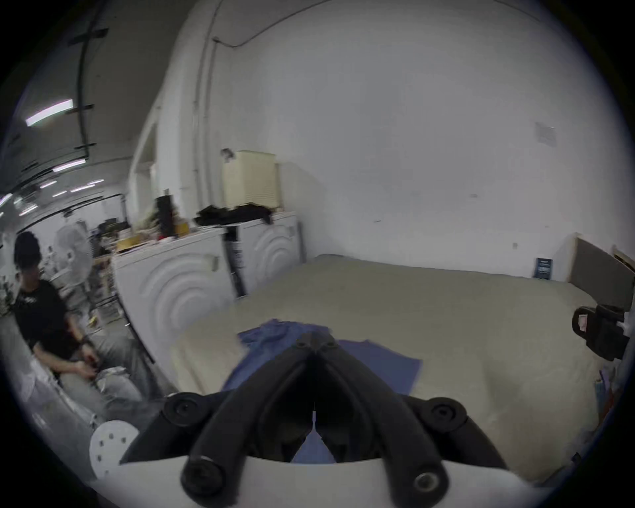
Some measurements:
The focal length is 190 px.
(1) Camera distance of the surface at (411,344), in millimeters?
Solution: Close to 482 millimeters.
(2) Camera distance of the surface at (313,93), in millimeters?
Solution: Close to 1121 millimeters.
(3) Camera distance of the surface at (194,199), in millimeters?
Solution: Close to 1406 millimeters.
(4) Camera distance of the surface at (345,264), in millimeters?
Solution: Close to 1199 millimeters.
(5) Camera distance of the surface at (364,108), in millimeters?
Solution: Close to 1005 millimeters.
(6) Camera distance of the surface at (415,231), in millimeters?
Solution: Close to 1101 millimeters.
